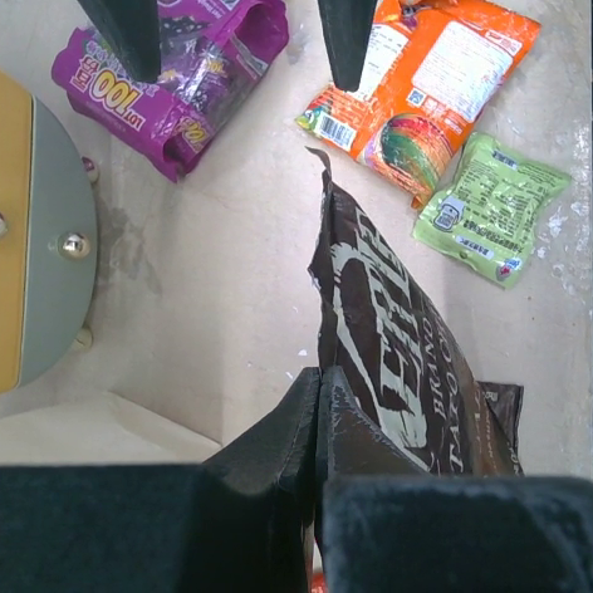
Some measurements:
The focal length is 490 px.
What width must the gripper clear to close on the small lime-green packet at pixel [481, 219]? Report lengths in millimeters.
74
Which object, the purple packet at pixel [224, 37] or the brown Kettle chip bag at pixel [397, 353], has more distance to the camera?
purple packet
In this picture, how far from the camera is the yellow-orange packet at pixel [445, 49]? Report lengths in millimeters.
378
